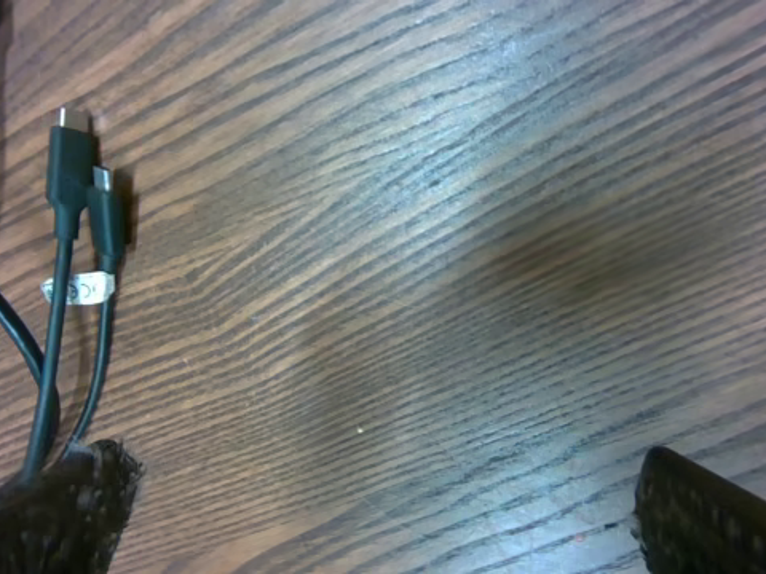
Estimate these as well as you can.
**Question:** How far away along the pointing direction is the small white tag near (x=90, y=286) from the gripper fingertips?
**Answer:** 8.4 centimetres

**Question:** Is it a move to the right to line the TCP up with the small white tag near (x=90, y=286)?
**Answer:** no

